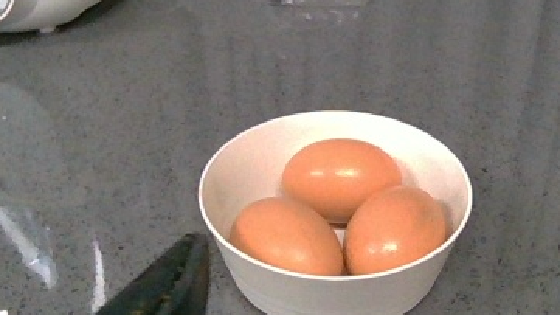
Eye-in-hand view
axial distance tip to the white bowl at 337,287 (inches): 3.6
